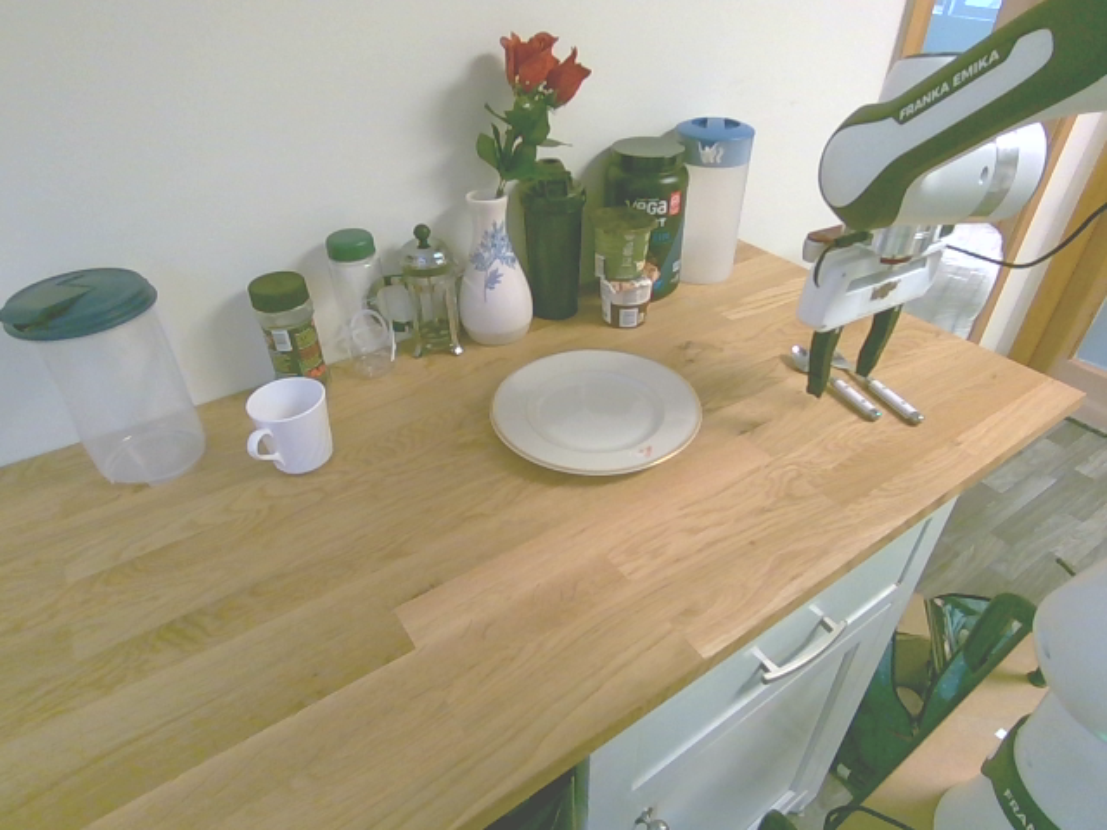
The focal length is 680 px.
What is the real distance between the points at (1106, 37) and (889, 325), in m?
0.430
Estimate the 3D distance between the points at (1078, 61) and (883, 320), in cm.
41.1
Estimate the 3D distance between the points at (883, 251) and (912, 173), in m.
0.179
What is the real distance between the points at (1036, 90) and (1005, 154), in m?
0.142
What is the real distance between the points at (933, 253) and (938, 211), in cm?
20.9
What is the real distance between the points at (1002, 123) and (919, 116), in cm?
6.3
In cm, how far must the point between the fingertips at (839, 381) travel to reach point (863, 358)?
4.4
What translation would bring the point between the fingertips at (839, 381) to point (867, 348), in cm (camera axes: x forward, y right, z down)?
0.1, 3.4, -3.9
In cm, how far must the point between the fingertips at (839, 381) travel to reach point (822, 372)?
6.2
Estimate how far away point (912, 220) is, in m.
0.568
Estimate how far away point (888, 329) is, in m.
0.787
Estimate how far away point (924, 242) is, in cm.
67.7
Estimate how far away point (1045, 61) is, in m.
0.406
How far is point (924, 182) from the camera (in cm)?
52.5
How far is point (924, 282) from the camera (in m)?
0.766
